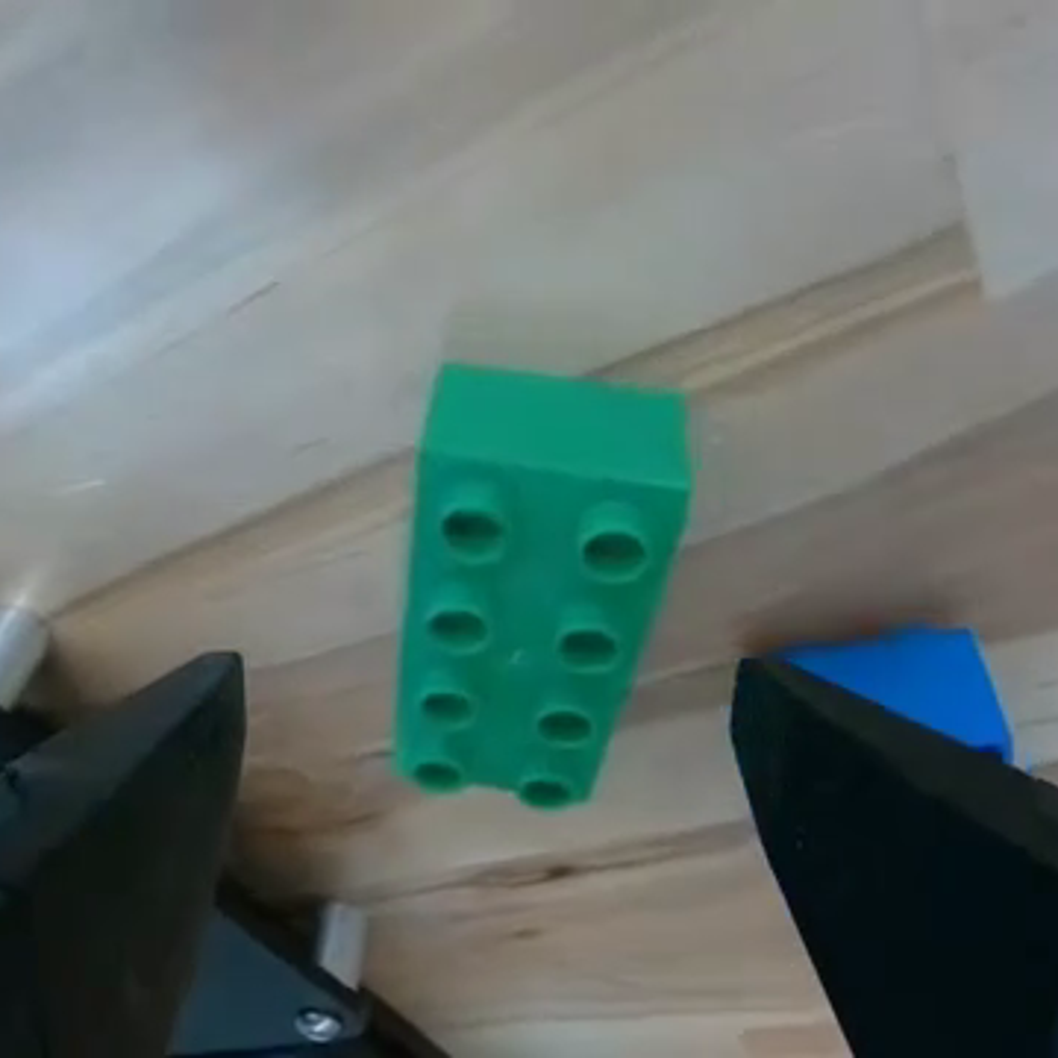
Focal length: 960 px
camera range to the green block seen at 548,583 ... 12 cm
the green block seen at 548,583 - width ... 3 cm
